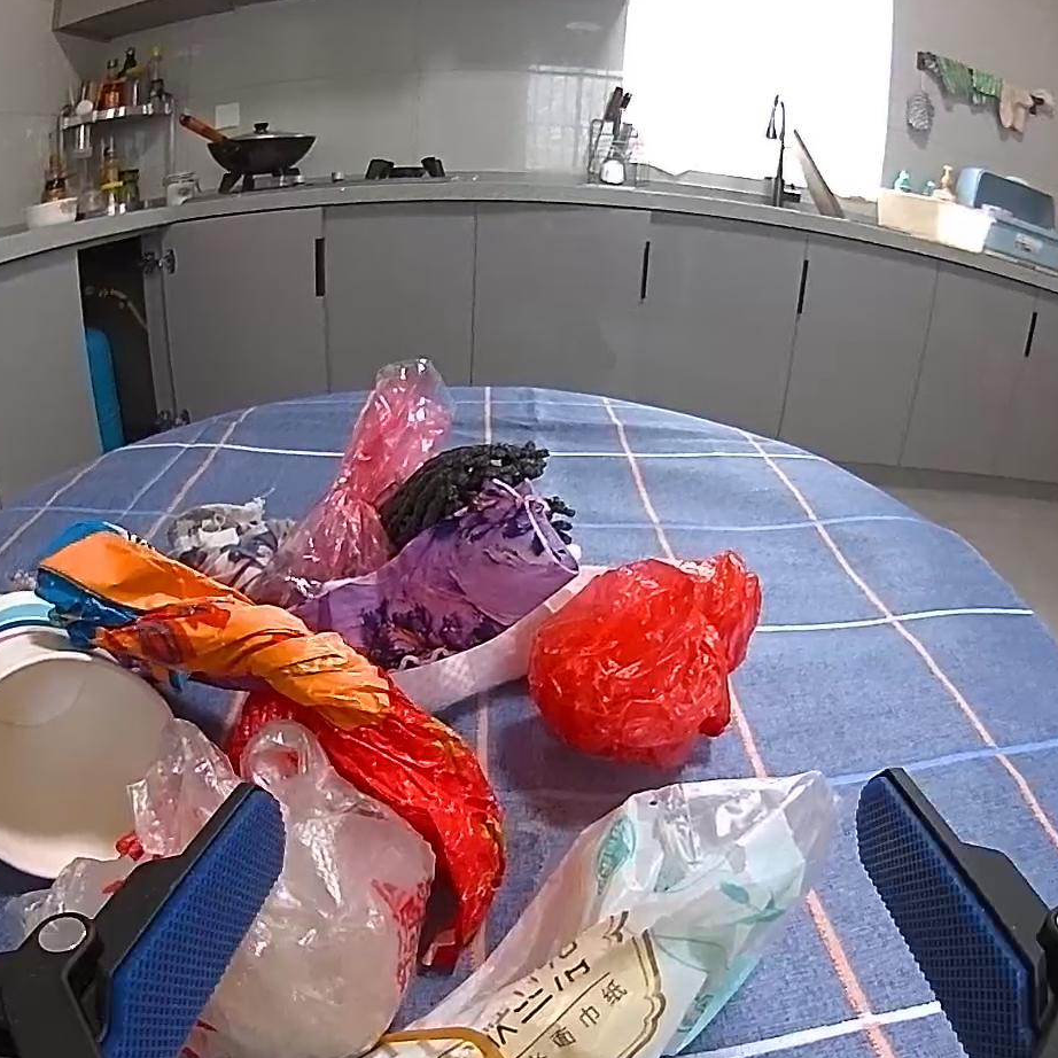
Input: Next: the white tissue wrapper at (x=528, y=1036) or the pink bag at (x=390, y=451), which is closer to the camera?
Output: The white tissue wrapper
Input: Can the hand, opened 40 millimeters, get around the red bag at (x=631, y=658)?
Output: No
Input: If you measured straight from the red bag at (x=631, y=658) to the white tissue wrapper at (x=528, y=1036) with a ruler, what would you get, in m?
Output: 0.112 meters
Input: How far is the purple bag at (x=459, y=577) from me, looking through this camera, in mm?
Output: 178 millimeters
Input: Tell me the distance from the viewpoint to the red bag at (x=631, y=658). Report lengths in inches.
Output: 7.6 inches
